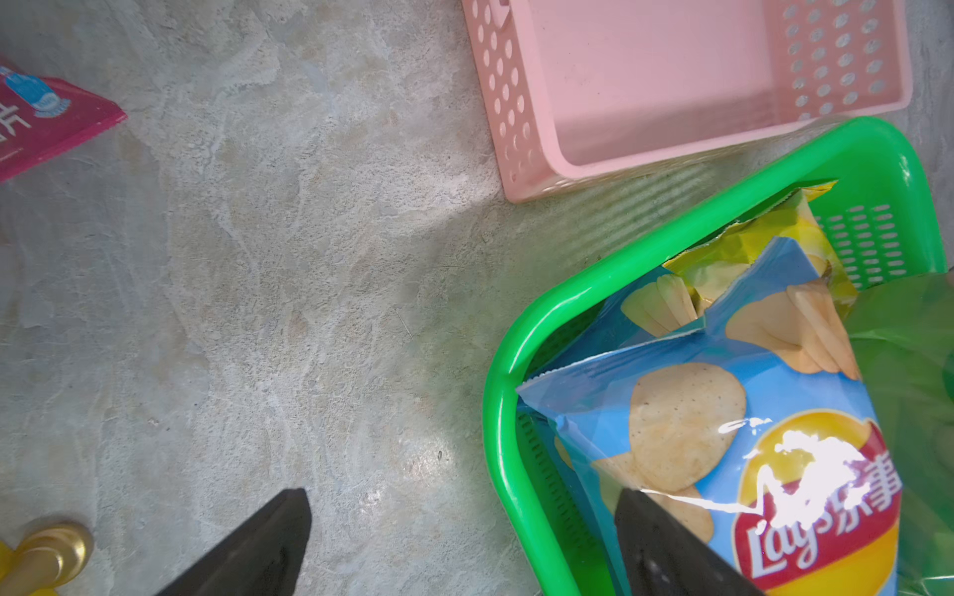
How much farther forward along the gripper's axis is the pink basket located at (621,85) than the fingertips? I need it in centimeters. About 26.0cm.
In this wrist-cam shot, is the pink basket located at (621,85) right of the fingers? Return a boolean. True
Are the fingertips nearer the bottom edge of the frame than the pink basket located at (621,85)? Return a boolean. True.
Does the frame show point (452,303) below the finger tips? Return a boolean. False.
